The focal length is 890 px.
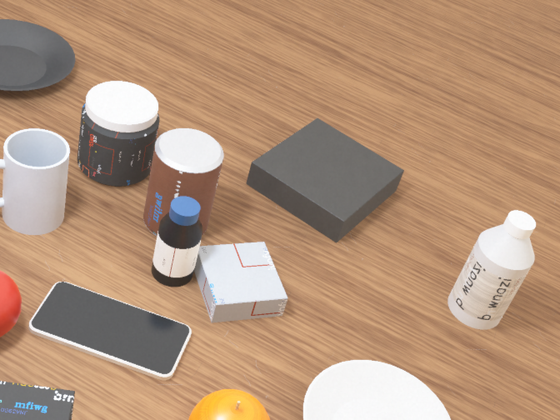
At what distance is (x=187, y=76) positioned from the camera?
1.24 m

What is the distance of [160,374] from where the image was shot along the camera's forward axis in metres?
0.85

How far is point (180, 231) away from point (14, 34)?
47.8 cm

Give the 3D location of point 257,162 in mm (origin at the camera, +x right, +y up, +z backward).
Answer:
(-27, 57, -1074)

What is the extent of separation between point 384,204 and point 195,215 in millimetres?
320

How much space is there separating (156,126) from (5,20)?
13.38 inches

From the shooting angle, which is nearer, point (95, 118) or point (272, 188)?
point (95, 118)

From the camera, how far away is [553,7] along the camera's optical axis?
5.525 ft

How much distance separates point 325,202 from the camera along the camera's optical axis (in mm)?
1046

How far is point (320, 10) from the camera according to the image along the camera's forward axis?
147.3 centimetres

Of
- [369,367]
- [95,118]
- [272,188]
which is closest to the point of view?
[369,367]

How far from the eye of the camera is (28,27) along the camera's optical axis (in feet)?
3.97

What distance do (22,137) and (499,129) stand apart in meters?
0.71

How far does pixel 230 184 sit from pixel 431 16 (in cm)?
63.6

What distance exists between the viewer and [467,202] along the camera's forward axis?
3.838ft

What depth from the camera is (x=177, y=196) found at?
943 millimetres

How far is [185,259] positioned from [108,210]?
141mm

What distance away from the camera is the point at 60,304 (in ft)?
2.89

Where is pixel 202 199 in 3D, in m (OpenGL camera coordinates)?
(-0.083, 0.011, -0.957)

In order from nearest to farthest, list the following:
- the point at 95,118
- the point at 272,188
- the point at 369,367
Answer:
1. the point at 369,367
2. the point at 95,118
3. the point at 272,188

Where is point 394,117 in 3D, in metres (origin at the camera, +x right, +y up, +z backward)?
(0.164, 0.132, -1.281)
